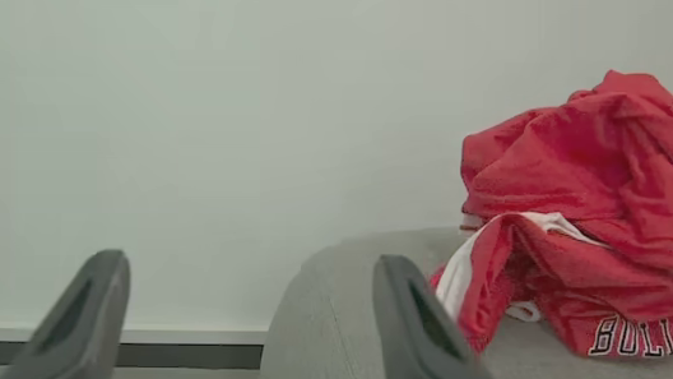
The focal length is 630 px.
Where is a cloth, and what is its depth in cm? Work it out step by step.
Position in the image: (608, 206)
Opposite edges: (535, 110), (646, 358)
Span in the image = √((646 - 535)² + (358 - 110)²) = 272 px
Physical span ≈ 16.0 cm
Distance = focal length × physical span / span in the image = 630 × 16.0 / 272 = 37.1 cm
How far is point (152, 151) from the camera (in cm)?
76.8
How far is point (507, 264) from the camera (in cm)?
38.2
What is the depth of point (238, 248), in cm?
83.2
